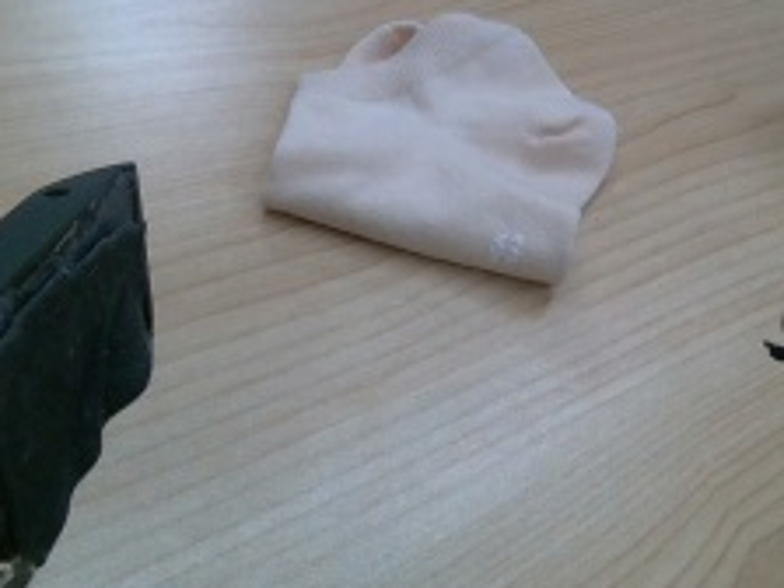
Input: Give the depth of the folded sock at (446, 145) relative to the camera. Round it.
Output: Roughly 21 centimeters.
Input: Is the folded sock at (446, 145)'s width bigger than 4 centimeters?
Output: Yes.
